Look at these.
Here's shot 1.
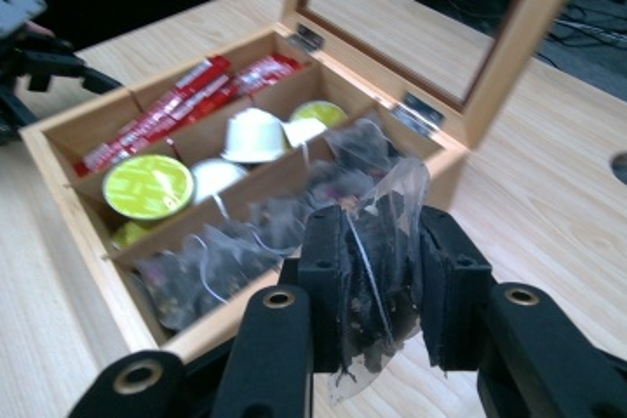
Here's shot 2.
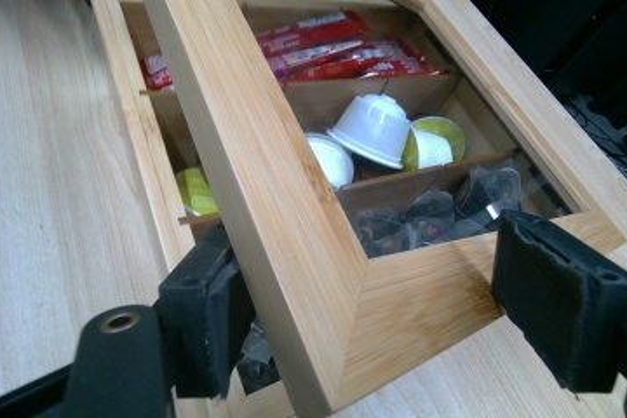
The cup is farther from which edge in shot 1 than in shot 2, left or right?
right

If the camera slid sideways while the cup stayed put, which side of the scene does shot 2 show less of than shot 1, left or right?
right

